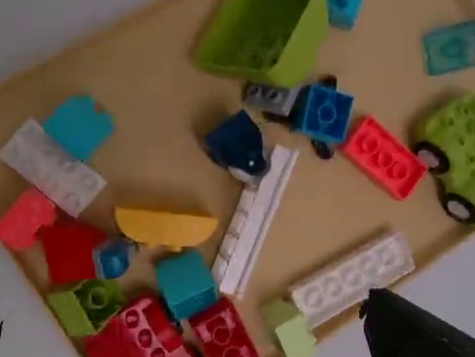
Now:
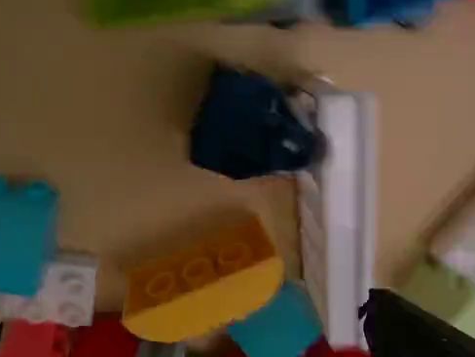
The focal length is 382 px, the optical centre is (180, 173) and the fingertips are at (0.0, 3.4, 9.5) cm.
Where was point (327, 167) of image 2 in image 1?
[264, 178]
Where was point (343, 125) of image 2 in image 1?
[280, 161]
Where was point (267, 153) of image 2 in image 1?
[240, 156]
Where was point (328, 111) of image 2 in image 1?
[277, 152]
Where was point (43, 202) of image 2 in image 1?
[106, 126]
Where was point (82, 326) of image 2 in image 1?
[70, 216]
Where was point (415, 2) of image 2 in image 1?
[325, 135]
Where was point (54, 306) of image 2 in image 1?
[64, 191]
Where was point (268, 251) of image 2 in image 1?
[208, 215]
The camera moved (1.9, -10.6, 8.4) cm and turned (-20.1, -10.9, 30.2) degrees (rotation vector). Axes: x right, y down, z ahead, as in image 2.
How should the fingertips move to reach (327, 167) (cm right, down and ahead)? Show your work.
Match in image 1: (264, 178)
Lens distortion: small
Corrected for the turn = (264, 178) rotated by (20.1, 10.9, -30.2) degrees = (304, -31)
Shift in y = -31 − 167 = -198 px
Pixels from centre = -31 − 173 = -204 px
Depth = (focal length × move down − pixels from centre × move ahead) / shift = (382 × (-10.6) − (-204) × 8.4) / (-198) = (-4049.2 − (-1713.6)) / (-198) = -2335.6 / (-198) = 11.8 cm
Right of the camera = (x − centre x) × depth / focal length = (327 − 180) × 11.8 / 382 = 4.5 cm
Down from the camera = (y − centre y) × depth / focal length = (167 − 173) × 11.8 / 382 = -0.2 cm
Offset = (right, down, depth) − fingertips = (4.5, -0.2, 11.8) − (0.0, 3.4, 9.5) = (4.5, -3.6, 2.3) cm
Is that point where the fingertips would close? no
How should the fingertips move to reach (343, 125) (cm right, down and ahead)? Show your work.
Match in image 1: (280, 161)
Lens distortion: small
Corrected for the turn = (280, 161) rotated by (20.1, 10.9, -30.2) degrees = (313, -62)
Shift in y = -62 − 125 = -187 px
Pixels from centre = -62 − 173 = -235 px
Depth = (focal length × move down − pixels from centre × move ahead) / shift = (382 × (-10.6) − (-235) × 8.4) / (-187) = (-4049.2 − (-1974)) / (-187) = -2075.2 / (-187) = 11.1 cm
Right of the camera = (x − centre x) × depth / focal length = (343 − 180) × 11.1 / 382 = 4.7 cm
Down from the camera = (y − centre y) × depth / focal length = (125 − 173) × 11.1 / 382 = -1.4 cm
Offset = (right, down, depth) − fingertips = (4.7, -1.4, 11.1) − (0.0, 3.4, 9.5) = (4.7, -4.8, 1.6) cm
Is that point where the fingertips would close? no
